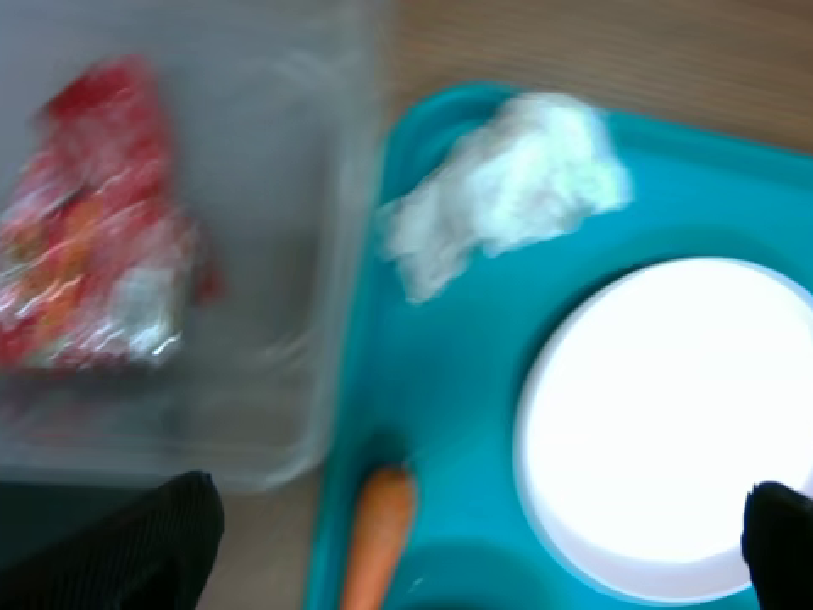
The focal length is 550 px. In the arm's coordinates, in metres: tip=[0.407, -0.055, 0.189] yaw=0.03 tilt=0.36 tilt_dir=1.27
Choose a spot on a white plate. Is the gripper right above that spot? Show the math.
White plate: pixel (691, 397)
Where the gripper would land: (436, 329)
Error right in the picture: about 0.139 m
Error up in the picture: about -0.037 m
Picture right, in the arm's axes = (cos(yaw), sin(yaw)) = (cos(0.03), sin(0.03)) = (1.000, 0.030)
Picture up, in the arm's axes = (-sin(yaw), cos(yaw)) = (-0.030, 1.000)
Move = error right * picture right + error up * picture up = 0.139 * (1.000, 0.030) + (-0.037) * (-0.030, 1.000) = (0.140, -0.033) m
Goal = tip + move = (0.407, -0.055) + (0.140, -0.033) = (0.547, -0.088) m
Distance to move = sqrt(0.140^2 + (-0.033)^2) = 0.144 m
Lined up (within 0.02 m)? 0.144 >= 0.02, so no
